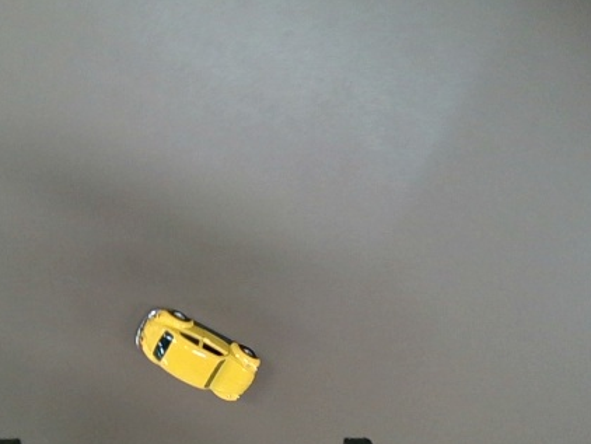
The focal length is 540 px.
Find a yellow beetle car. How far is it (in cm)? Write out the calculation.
Pixel: (191, 350)
Edges: (141, 325), (251, 382)
Apparent size = √((251 − 141)² + (382 − 325)²) = 124 px
Actual size ≈ 10.7 cm
Depth = focal length × actual size ÷ apparent size = 540 × 10.7 ÷ 124 = 46.6 cm
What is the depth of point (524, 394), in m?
0.493
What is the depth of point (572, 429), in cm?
50.0
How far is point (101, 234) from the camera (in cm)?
46.5
